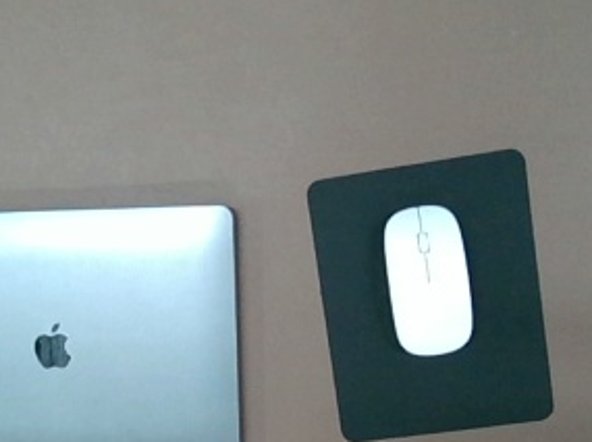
Is pulling the white mouse at pixel (422, 235) to the left in the photo a way to move it away from the laptop at pixel (52, 339)? no
Which way should I slide the picture under the crop box to centre the laptop at pixel (52, 339), right or left? right
If a camera's view just spans the laptop at pixel (52, 339), would the white mouse at pixel (422, 235) at that same distance fit inside it too? yes
With a single light equally far from each, which of the laptop at pixel (52, 339) or the white mouse at pixel (422, 235) would shade a bigger patch of the surface behind it? the laptop
In a top-to-bottom list of what's in the photo, would the white mouse at pixel (422, 235) be placed after the laptop at pixel (52, 339)? no
